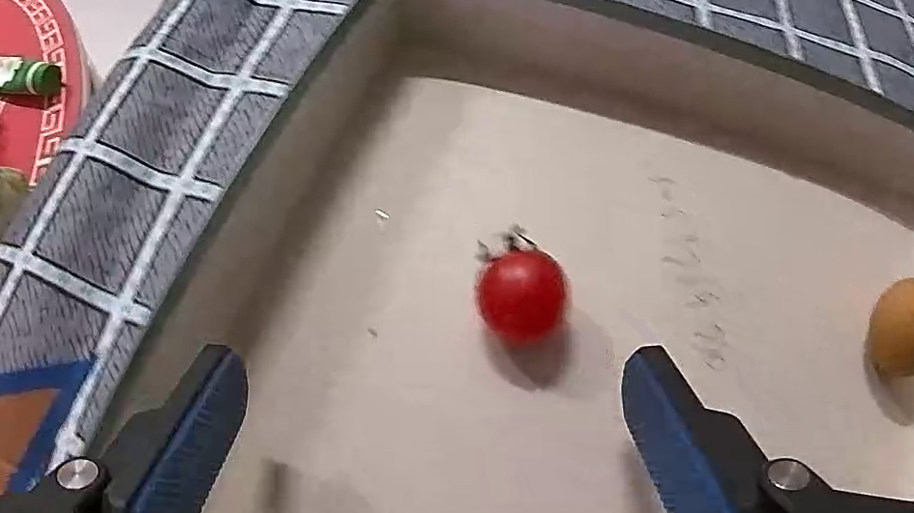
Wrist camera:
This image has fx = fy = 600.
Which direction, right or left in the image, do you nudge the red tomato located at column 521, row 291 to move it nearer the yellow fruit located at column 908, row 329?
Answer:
right
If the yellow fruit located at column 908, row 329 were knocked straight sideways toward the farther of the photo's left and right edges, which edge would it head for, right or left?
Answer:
left
